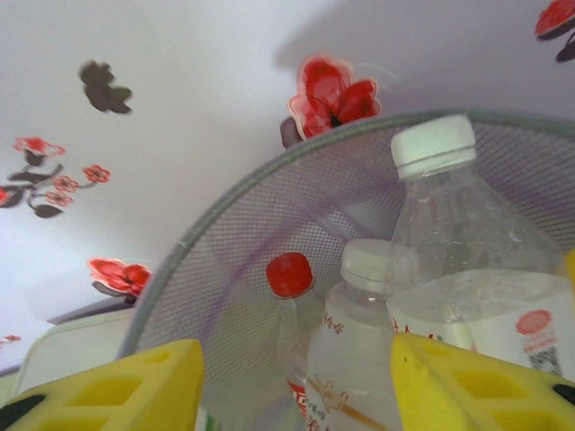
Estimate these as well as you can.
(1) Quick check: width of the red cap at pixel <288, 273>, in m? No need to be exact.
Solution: 0.03 m
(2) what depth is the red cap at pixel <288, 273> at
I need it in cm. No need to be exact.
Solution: It's about 23 cm away.
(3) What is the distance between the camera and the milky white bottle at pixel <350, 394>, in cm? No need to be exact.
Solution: Close to 17 cm.
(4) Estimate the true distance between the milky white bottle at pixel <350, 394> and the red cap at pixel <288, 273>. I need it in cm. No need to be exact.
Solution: Around 8 cm.
